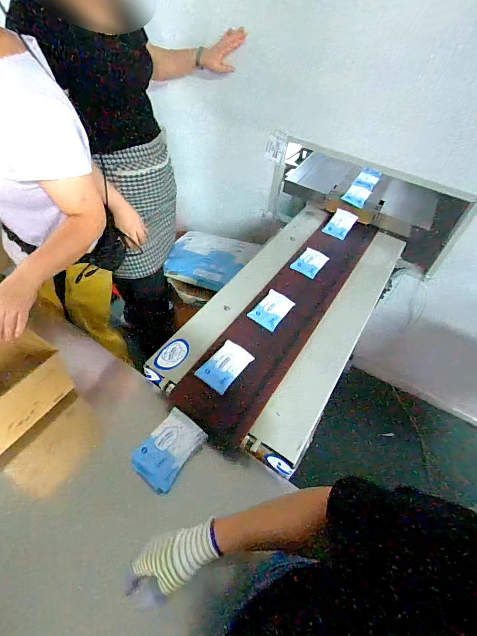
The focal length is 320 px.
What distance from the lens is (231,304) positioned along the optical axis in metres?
1.024

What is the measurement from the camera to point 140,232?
3.982 ft

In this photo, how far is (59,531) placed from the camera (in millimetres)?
776

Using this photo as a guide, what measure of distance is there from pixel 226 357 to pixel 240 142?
1232mm

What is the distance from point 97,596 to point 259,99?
1.849 m

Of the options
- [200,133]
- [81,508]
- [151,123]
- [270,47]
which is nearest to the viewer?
[81,508]

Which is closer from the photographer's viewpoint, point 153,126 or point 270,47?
point 153,126

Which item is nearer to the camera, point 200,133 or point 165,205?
point 165,205

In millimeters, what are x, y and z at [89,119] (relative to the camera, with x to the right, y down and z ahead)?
(-487, -646, 1054)

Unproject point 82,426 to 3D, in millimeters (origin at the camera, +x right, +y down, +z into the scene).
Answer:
(-422, 294, 874)

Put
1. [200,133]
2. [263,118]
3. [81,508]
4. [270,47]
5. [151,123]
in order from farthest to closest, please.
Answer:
[200,133]
[263,118]
[270,47]
[151,123]
[81,508]

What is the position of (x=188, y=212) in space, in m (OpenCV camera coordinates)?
(-0.293, -0.621, 1.894)

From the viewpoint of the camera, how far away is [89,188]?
0.752 m

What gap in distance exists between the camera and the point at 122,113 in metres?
1.104

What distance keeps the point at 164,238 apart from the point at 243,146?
2.031 feet

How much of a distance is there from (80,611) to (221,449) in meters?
0.448

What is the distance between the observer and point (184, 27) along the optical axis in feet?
4.624

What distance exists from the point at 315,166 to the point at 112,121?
1.105 m

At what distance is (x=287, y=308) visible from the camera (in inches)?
42.02

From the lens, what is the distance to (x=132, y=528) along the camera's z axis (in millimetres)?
794

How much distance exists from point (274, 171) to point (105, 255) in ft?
3.421

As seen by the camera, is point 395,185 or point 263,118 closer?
point 263,118

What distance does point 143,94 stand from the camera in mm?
1125
